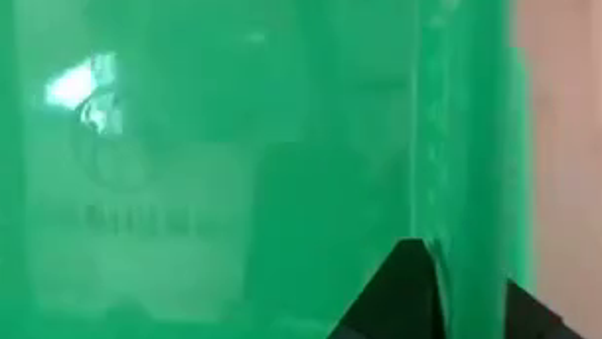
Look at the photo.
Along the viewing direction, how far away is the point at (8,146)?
about 9.9 in

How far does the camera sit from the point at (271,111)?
about 8.6 in

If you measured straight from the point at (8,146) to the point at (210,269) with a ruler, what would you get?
about 3.7 in

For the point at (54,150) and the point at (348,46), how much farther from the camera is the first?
about 1.4 in

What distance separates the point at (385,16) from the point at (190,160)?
about 3.3 in

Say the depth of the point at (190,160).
about 9.0 in

